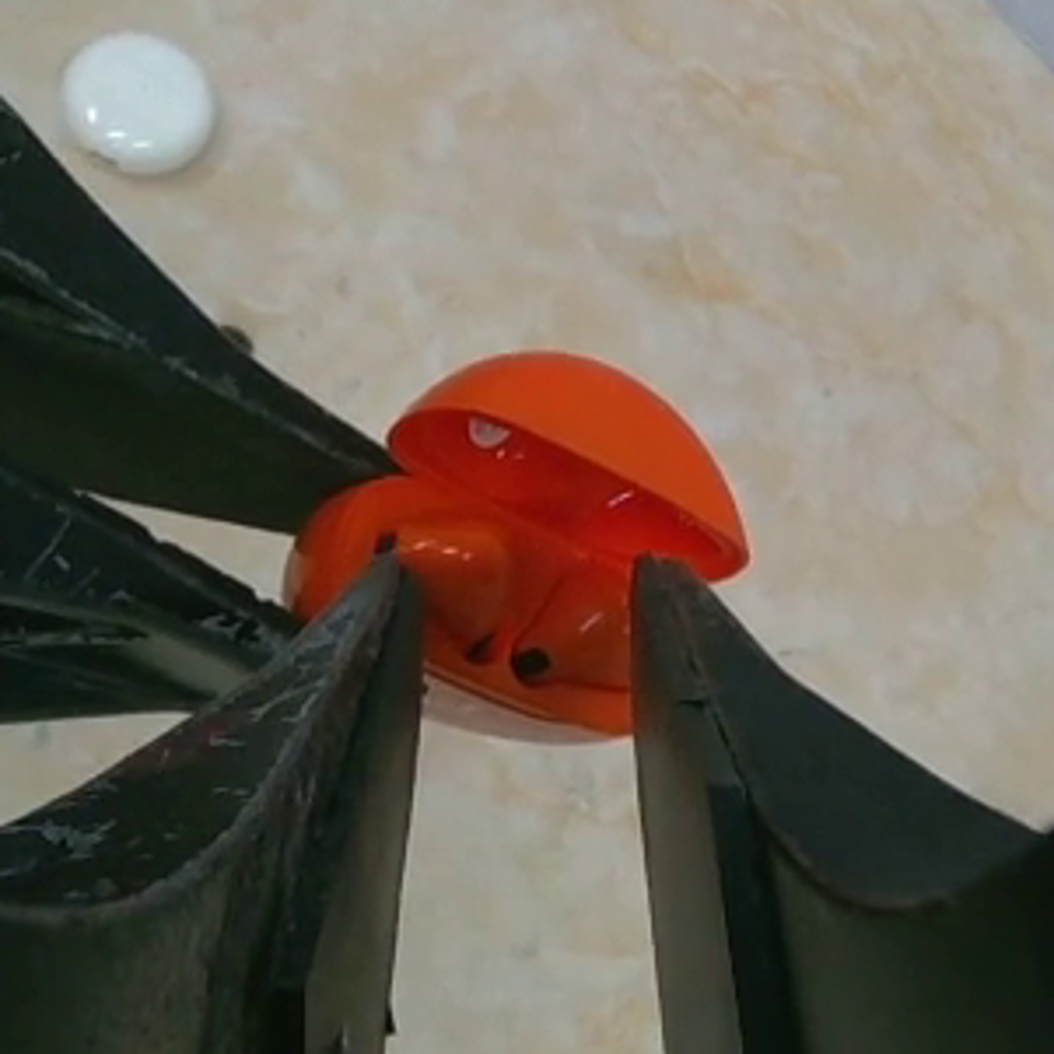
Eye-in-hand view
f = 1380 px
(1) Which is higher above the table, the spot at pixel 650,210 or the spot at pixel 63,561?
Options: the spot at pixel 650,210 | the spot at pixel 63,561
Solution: the spot at pixel 63,561
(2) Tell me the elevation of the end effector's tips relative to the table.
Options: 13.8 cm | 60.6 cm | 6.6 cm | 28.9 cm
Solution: 28.9 cm
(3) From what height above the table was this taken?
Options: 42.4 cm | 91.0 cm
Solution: 42.4 cm
